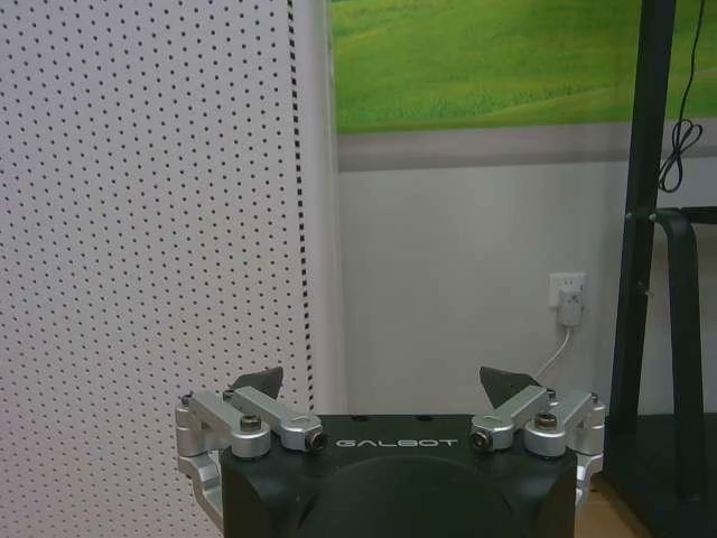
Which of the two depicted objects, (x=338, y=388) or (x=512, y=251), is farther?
(x=512, y=251)

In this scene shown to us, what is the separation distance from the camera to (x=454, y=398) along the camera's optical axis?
1112mm

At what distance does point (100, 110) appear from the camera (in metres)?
0.505

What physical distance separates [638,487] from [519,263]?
19.63 inches

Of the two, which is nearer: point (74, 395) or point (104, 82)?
point (104, 82)

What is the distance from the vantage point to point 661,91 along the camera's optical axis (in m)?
0.828

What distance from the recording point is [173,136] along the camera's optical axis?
0.507 metres

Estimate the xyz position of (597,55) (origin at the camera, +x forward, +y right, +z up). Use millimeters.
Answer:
(952, 515, 481)

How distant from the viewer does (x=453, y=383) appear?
3.629ft

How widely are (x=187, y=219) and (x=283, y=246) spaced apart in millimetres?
119

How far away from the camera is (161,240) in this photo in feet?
1.741

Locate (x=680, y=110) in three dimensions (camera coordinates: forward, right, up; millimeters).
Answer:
(897, 655, 341)

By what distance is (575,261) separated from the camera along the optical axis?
1.039 m

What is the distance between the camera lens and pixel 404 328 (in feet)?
3.567

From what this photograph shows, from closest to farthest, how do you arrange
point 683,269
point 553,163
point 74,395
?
point 74,395
point 683,269
point 553,163

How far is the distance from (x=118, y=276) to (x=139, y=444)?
22.7cm

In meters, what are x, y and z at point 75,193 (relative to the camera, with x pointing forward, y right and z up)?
(0.524, -0.340, 0.100)

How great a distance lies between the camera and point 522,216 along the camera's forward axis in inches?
40.35

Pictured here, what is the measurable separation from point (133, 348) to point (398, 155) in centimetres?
69.1

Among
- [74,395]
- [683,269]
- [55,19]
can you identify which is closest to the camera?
[55,19]

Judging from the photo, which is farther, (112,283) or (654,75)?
(654,75)

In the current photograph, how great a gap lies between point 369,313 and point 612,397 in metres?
0.582

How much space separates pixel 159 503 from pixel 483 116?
37.31 inches
